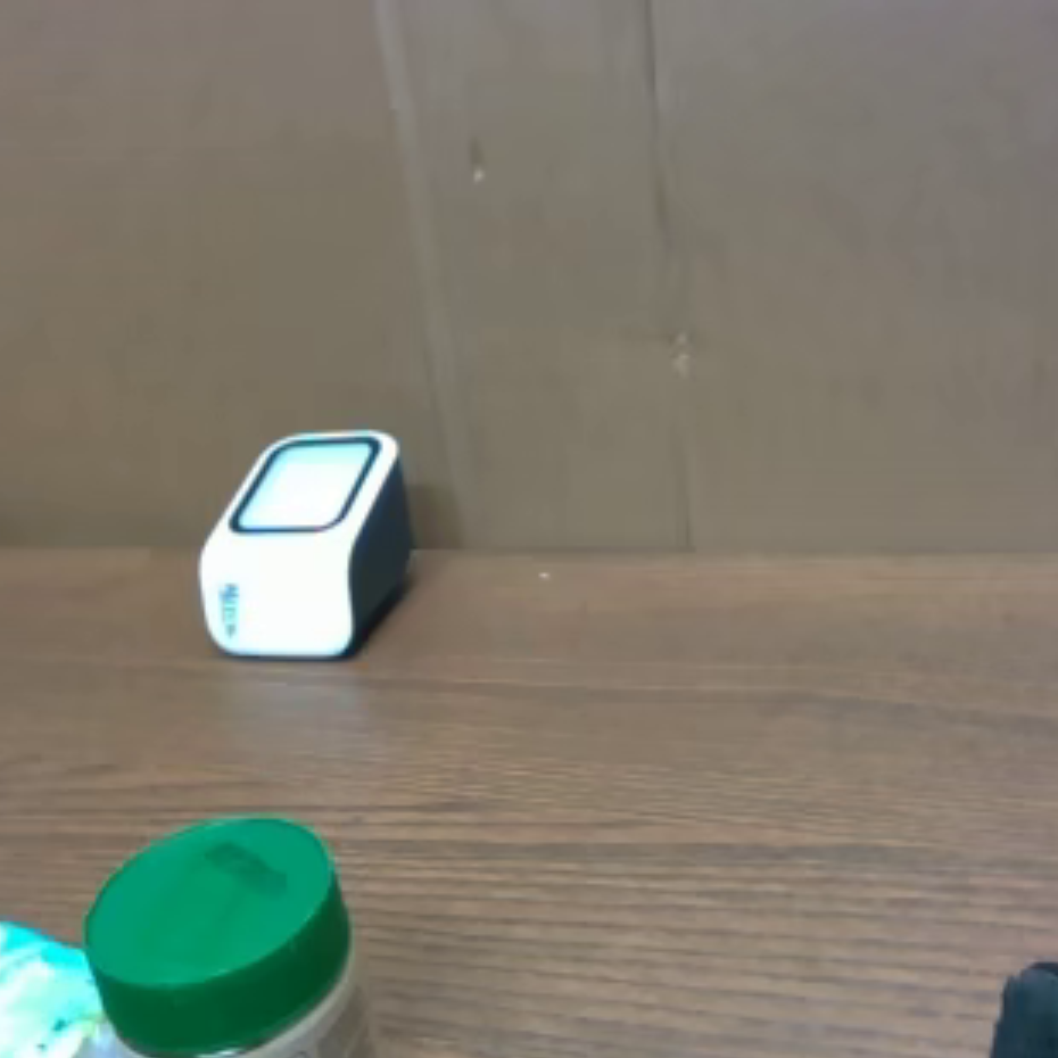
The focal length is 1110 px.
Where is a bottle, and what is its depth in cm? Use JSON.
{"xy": [216, 926], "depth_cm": 27.3}
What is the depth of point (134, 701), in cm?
58.0
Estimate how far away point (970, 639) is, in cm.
50.6
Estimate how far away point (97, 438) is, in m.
0.793
